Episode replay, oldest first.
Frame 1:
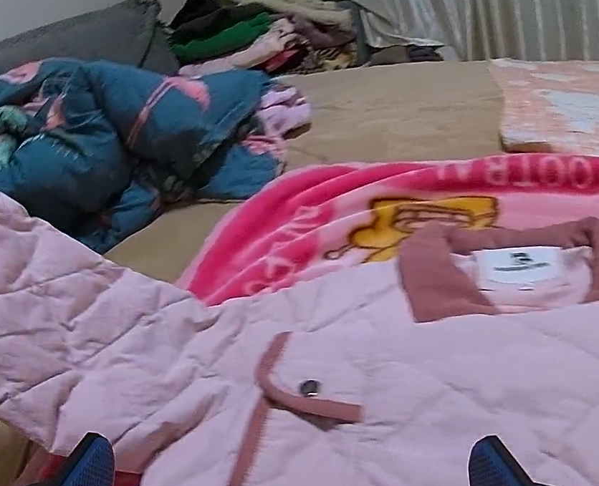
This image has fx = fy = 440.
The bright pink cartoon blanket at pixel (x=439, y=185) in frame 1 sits 57cm from the camera.
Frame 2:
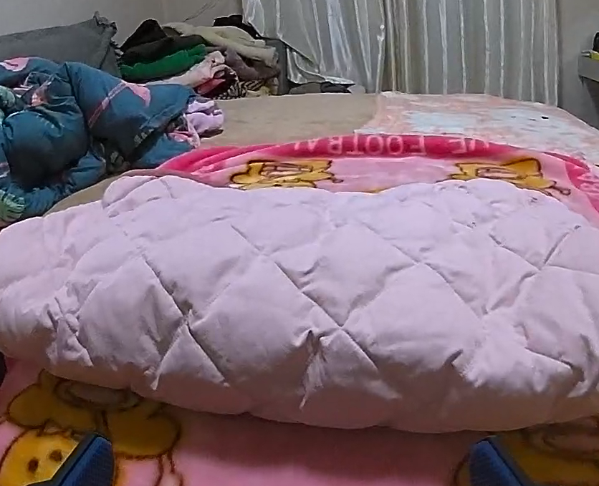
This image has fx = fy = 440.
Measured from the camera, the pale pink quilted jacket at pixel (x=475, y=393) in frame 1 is 24cm away.
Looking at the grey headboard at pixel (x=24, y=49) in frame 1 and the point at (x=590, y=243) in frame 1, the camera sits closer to the point at (x=590, y=243) in frame 1.
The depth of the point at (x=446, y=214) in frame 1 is 53cm.
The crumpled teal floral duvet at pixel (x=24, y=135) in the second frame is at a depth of 88cm.
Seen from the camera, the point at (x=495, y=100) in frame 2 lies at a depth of 164cm.
